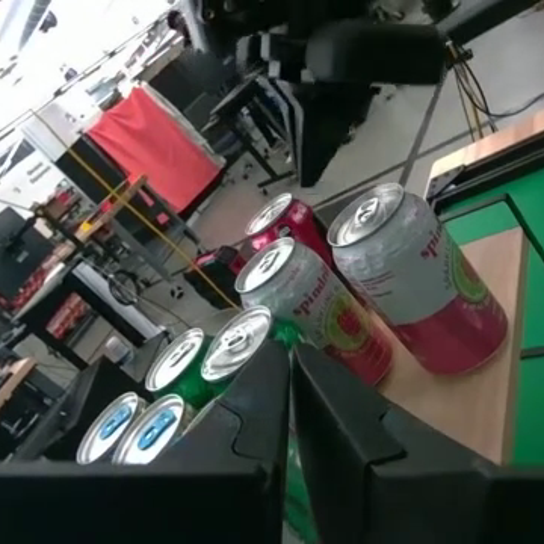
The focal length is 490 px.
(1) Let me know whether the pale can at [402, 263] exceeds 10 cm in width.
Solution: no
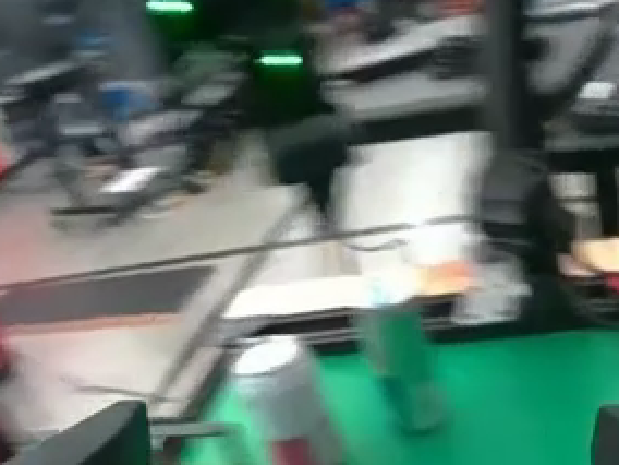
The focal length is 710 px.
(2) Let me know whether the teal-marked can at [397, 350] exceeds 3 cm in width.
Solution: yes
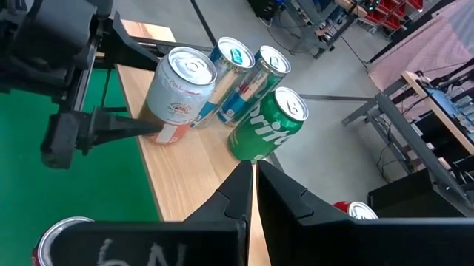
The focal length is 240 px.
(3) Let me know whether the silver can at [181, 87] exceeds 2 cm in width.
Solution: yes
